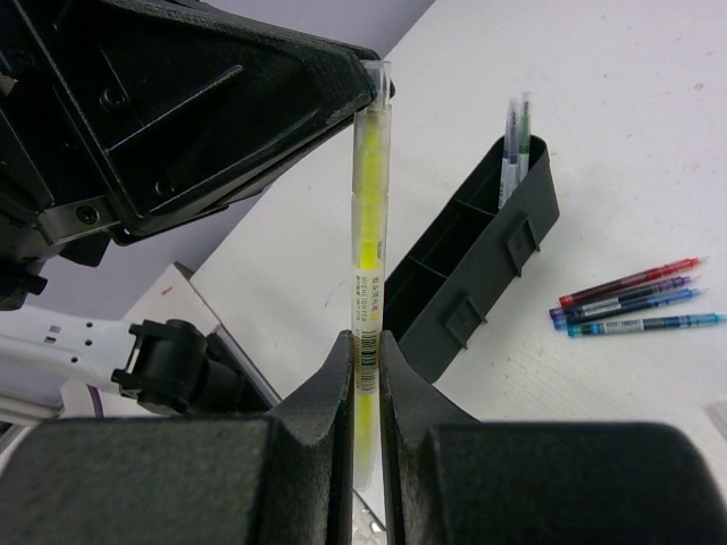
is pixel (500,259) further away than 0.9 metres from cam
nope
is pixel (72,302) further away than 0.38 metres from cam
yep
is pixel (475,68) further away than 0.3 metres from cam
yep
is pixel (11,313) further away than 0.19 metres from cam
yep
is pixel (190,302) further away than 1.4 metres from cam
nope
